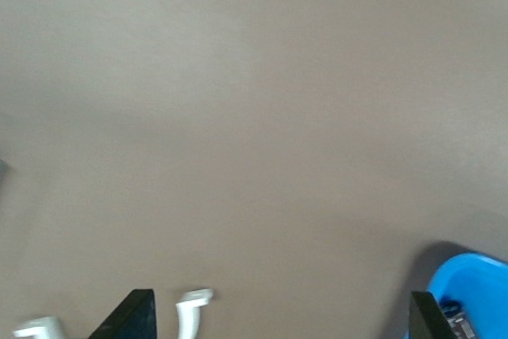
Prompt: Move the end effector until it points at the white curved clip at [45, 329] — how far in each direction, sideways and vertical? (Unit: metres) Reply in plain English.
Response: About 0.265 m to the left and 0.147 m down.

Prompt: Does the TCP fall short of the white curved clip at [45, 329] after 0.6 m along its heading?
Response: no

